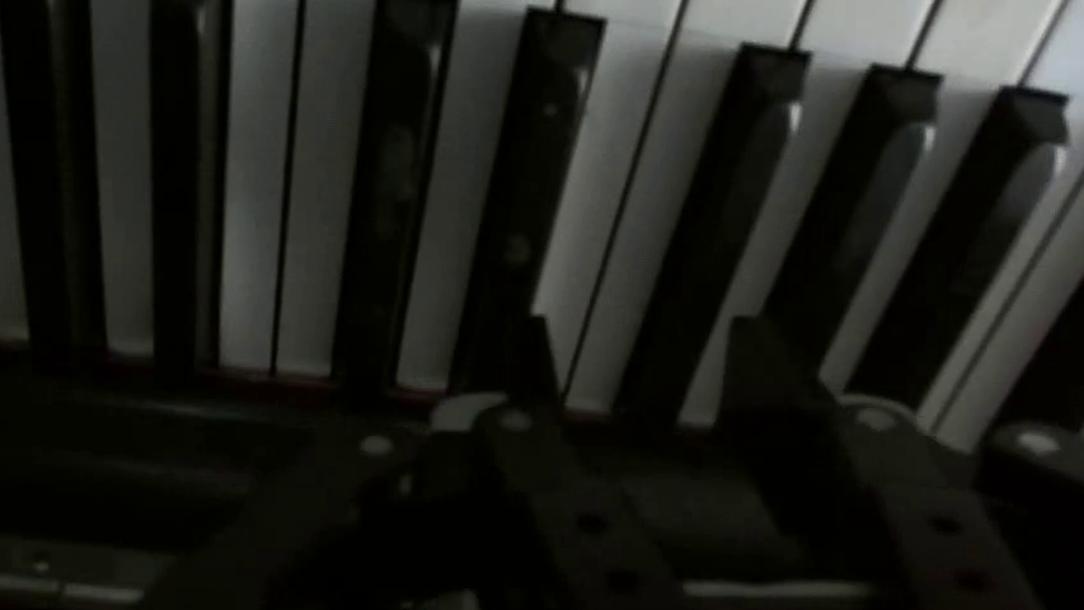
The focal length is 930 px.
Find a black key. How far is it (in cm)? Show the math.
Pixel: (526, 184)
Endpoints: (485, 196), (556, 213)
Size in the image = √((556 - 485)² + (213 - 196)²) = 73 px
True size ≈ 1.5 cm
Distance = focal length × true size / size in the image = 930 × 1.5 / 73 = 19.1 cm
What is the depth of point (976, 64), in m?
0.17
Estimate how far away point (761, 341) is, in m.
0.16
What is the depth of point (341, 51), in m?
0.18
